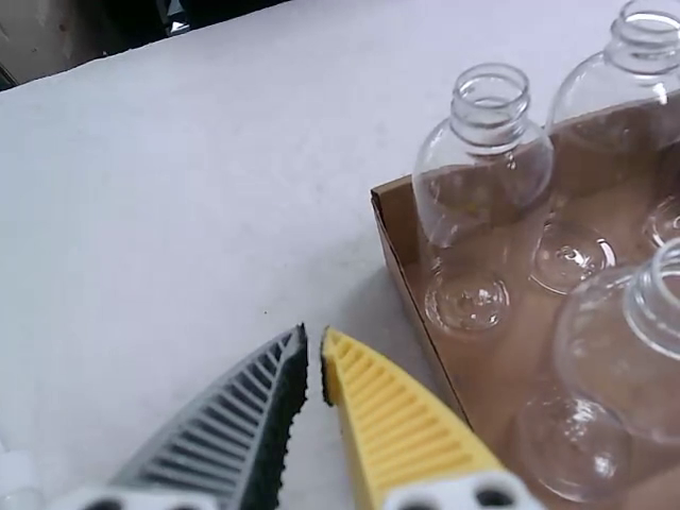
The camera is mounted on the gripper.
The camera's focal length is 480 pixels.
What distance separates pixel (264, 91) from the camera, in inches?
about 15.9 in
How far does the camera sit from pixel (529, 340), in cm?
about 24.9 cm
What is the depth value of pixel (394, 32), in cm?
about 40.7 cm
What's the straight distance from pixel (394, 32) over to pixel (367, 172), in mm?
about 159 mm
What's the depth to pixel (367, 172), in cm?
about 32.5 cm
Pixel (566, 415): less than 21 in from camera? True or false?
true
